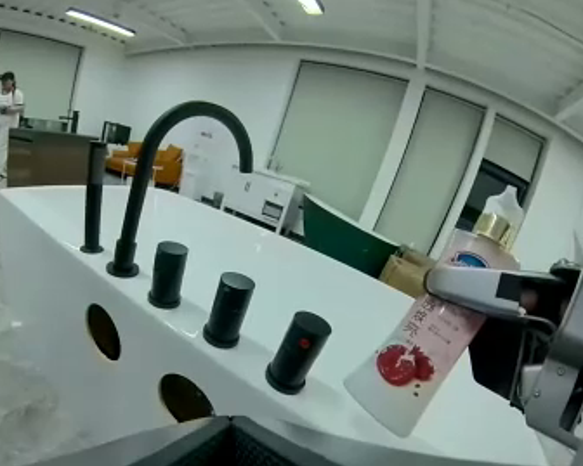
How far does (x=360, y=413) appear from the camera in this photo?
0.260 m

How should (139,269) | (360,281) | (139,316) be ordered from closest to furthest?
(139,316) → (139,269) → (360,281)

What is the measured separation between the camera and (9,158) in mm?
1323

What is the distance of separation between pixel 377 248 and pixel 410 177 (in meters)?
1.159

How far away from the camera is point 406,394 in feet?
0.600

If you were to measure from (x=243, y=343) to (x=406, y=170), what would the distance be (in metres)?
3.627

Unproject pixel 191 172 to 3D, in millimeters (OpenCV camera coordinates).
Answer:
(-1574, -1039, 4115)

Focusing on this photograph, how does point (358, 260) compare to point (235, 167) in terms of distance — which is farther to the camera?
point (235, 167)

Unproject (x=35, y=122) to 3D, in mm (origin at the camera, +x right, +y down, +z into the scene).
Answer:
(-4622, -2489, 3544)

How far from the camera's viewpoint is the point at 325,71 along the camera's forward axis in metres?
3.690

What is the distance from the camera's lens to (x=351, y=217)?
3.702 m

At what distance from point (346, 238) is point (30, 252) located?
284.3cm

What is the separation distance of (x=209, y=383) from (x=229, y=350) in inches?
1.94

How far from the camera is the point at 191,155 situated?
161.82 inches

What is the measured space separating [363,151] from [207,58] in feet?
10.147

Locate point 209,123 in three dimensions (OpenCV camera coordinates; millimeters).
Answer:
(-1300, -1884, 4261)

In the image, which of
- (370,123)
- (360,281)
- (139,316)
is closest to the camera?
(139,316)

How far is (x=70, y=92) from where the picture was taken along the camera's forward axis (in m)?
4.026

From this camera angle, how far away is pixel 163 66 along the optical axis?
4.525 meters

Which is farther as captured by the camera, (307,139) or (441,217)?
(307,139)

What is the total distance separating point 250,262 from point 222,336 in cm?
34.3

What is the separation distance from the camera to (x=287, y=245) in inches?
35.00

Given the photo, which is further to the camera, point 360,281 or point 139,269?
point 360,281
